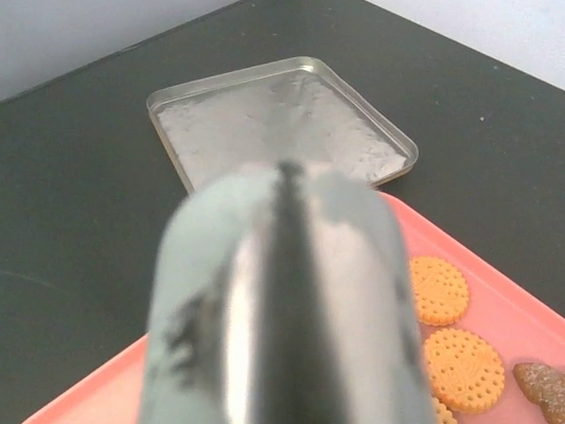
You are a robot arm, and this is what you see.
How far away from the viewer does the spot at <442, 93> sit? Measure in m. Round it.
=> 0.46 metres
Can you tell how far the spot at <416, 94> is from the camera? Measure in m. Round it.
=> 0.46 metres
Is the spot at <481, 188> less than 0.15 metres out from the lens? (yes/no)
=> no
What's the camera's distance to the spot at <478, 57>? Measure in m. Round it.
=> 0.51 metres
